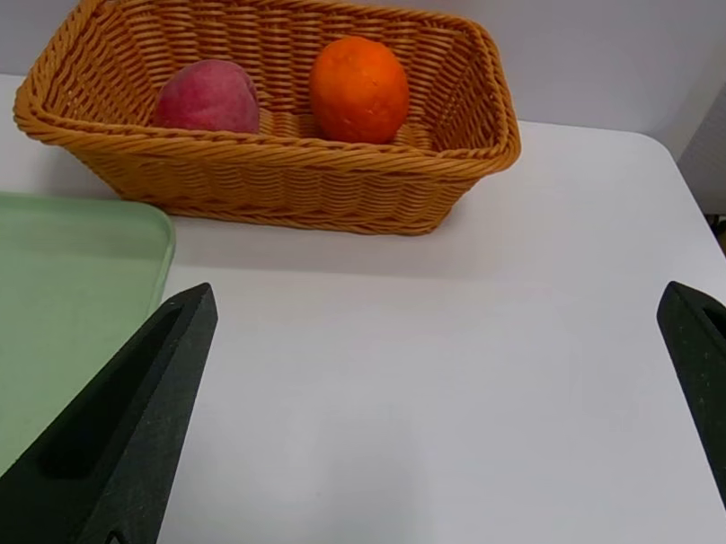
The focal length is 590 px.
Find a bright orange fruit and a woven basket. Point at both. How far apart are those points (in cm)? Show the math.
Bright orange fruit: at (358, 82), depth: about 39.6 cm
Woven basket: at (282, 178), depth: about 35.5 cm
Difference in the image plane: about 8.8 cm
Depth difference = 39.6 - 35.5 = 4.1 cm
Total distance = sqrt(difference in the image plane^2 + depth difference^2) = sqrt(8.8^2 + 4.1^2) = 9.7 cm
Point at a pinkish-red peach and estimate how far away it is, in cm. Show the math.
Location: (206, 101)
Opposite edges: (161, 91), (256, 97)
Size in the image = sqrt((256 - 161)^2 + (97 - 91)^2) = 95 px
True size: about 5.8 cm
Depth = focal length * true size / size in the image = 590 * 5.8 / 95 = 36.0 cm
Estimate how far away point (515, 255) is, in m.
0.42
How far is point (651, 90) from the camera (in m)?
0.52
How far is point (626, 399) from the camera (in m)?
0.35
